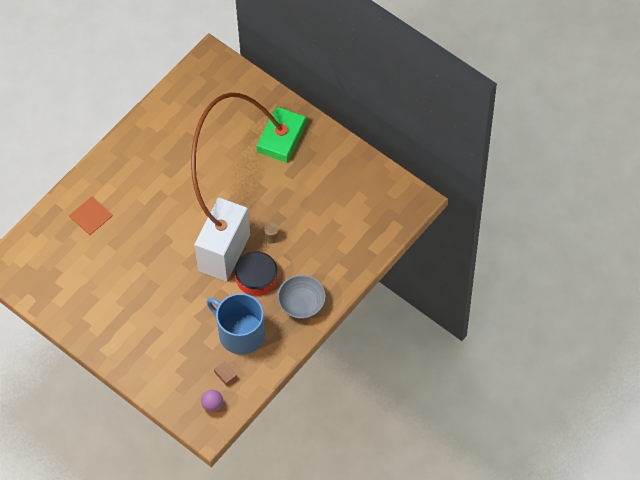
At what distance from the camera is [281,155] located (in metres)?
4.08

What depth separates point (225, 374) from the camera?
3.86m

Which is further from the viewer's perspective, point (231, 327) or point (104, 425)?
point (104, 425)

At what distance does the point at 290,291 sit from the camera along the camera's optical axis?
12.959 ft

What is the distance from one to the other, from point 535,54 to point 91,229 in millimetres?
1642

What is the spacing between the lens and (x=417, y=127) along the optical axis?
13.610 ft

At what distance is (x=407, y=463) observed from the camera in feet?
15.37

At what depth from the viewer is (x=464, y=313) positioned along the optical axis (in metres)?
4.70

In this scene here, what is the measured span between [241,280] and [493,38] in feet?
5.16

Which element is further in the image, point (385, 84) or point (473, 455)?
point (473, 455)

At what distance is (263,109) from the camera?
4042 mm

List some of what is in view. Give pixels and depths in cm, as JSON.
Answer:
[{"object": "bowl", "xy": [301, 296], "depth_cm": 394.9}, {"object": "block", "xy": [225, 373], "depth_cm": 385.8}]

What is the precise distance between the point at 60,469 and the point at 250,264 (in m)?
1.01

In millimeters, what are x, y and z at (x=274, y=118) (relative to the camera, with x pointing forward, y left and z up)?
(4072, 93, 249)

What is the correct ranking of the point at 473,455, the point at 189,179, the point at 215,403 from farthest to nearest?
the point at 473,455 → the point at 189,179 → the point at 215,403

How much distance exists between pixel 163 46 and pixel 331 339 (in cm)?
96.5

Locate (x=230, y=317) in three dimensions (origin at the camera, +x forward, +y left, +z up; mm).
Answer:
(3930, 177, -154)

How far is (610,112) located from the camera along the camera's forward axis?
5.13 meters
